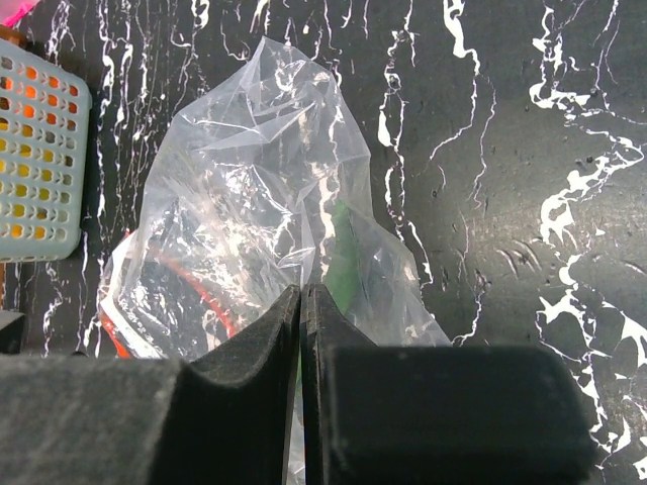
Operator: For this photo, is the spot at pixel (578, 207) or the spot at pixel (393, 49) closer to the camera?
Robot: The spot at pixel (578, 207)
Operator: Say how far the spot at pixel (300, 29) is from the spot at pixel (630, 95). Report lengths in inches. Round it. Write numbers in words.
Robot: Ten inches
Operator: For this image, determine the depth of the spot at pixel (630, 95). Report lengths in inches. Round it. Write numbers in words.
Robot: Eight inches
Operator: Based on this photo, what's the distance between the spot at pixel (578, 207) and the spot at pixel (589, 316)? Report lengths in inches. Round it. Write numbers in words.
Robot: Two inches
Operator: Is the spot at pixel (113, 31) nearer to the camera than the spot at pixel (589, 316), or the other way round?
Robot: The spot at pixel (589, 316)
